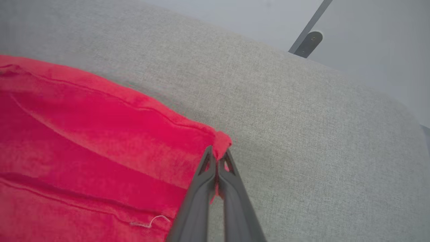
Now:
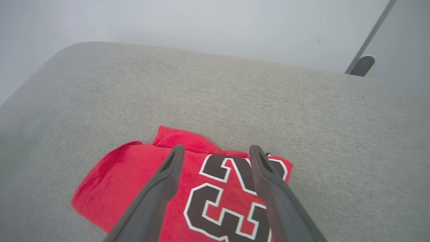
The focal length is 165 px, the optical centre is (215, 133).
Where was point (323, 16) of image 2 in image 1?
out of view
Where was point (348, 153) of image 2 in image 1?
[260, 152]
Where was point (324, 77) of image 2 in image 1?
[258, 53]
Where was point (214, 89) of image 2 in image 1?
[115, 55]
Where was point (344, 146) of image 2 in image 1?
[258, 143]
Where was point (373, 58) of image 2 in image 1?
[321, 35]
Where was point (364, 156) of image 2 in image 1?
[276, 155]
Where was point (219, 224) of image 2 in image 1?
out of view
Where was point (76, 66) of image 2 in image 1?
out of view
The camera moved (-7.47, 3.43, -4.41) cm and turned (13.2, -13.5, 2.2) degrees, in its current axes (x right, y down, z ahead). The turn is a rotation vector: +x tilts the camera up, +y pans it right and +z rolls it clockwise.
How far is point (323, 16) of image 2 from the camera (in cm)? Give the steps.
Match in image 1: out of view, so can't triangulate
Estimated depth ≈ 37.3 cm
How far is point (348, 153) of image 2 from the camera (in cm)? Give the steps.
Match in image 1: (260, 152)
Lens distortion: small
Without the rotation = (260, 152) rotated by (-13.2, 13.5, -2.2) degrees = (312, 194)
Shift in y = 194 - 153 = 41 px
Pixels from centre = 194 - 133 = 61 px
Depth = (focal length × move down - pixels from centre × move ahead) / shift = (165 × 3.43 - 61 × (-4.41)) / 41 = (565.95 - (-269.01)) / 41 = 834.96 / 41 = 20.4 cm
